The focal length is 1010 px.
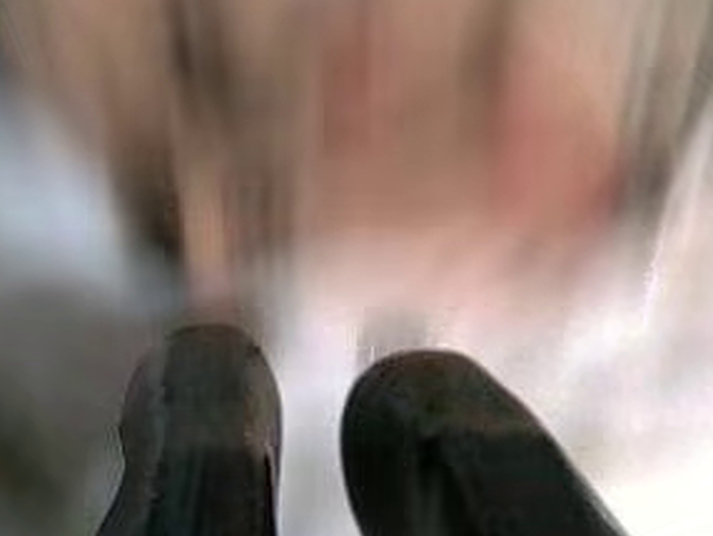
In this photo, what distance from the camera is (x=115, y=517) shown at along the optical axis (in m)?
0.072

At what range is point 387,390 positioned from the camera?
0.092 meters

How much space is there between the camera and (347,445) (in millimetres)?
101

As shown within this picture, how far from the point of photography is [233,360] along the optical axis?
0.097 metres

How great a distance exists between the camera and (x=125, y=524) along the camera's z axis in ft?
0.226

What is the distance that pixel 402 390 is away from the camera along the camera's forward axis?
9.0 centimetres

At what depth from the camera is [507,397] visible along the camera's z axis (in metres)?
0.089

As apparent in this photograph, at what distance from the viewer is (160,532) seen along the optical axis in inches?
2.59

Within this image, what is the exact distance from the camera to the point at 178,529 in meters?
0.066
